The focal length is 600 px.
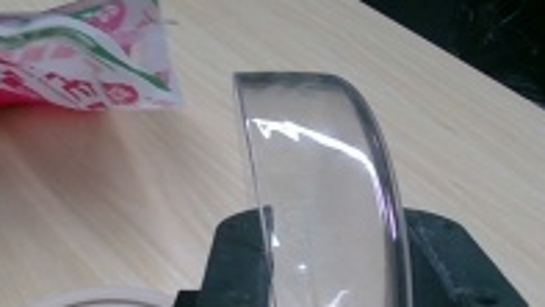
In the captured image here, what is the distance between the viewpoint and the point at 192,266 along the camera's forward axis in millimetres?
306

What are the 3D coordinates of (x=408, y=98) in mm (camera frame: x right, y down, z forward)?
(111, -44, 496)

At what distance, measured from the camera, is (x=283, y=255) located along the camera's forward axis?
8.6 centimetres

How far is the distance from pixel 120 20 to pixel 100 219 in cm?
10.4

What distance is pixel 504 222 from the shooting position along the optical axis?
38.4cm

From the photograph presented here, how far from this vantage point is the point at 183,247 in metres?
0.316

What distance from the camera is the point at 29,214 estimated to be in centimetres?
31.7

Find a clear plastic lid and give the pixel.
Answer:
(327, 302)

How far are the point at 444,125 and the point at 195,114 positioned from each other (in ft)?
0.635

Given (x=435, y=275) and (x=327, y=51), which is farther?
(x=327, y=51)

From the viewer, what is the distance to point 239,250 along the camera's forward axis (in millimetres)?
90

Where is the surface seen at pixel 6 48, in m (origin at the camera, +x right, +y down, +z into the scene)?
(-0.120, -0.047, 0.279)

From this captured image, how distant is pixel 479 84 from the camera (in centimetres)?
54.1

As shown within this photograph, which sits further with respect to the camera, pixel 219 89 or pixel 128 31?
pixel 219 89

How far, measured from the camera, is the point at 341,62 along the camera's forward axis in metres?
0.527

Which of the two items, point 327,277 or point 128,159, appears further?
point 128,159

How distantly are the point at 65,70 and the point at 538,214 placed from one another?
30.7cm

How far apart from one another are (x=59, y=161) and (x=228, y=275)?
0.298 meters
